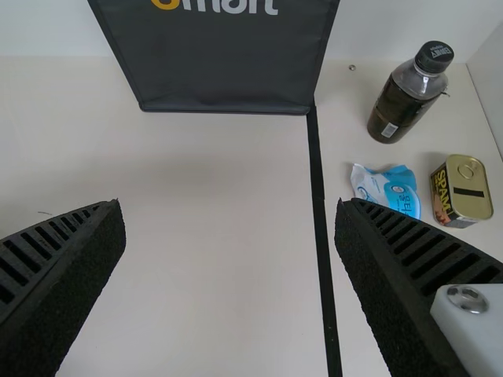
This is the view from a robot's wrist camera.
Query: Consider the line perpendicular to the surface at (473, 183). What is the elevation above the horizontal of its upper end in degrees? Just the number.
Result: 88
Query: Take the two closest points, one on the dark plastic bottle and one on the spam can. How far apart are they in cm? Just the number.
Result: 6.7
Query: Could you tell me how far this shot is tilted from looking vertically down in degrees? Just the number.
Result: 25
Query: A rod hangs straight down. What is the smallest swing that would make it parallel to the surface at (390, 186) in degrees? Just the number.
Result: 61
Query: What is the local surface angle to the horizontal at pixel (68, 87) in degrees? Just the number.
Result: 0
